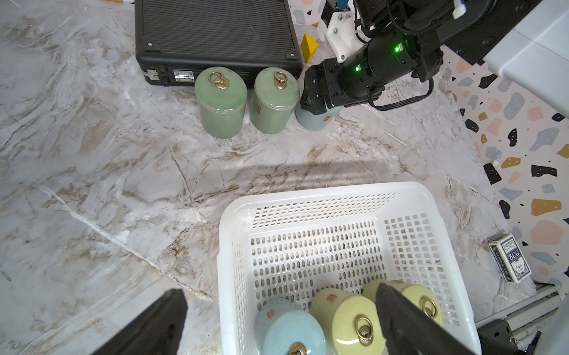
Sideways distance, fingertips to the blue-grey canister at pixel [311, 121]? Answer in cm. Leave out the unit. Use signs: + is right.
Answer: +6.2
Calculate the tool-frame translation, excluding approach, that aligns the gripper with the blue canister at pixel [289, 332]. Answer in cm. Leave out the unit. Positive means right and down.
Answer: [+1.0, +16.4]
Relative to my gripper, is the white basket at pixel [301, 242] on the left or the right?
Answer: right
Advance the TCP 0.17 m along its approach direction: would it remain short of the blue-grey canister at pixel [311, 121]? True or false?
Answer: True
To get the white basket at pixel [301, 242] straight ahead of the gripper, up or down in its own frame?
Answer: down
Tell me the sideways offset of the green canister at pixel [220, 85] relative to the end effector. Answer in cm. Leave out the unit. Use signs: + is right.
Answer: -9.2
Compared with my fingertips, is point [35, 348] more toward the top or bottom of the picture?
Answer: Bottom
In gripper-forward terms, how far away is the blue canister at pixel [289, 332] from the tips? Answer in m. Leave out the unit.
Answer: 0.074
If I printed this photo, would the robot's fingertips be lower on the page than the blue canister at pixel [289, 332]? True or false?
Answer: False
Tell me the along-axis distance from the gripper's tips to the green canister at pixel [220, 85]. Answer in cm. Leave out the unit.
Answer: 27.0
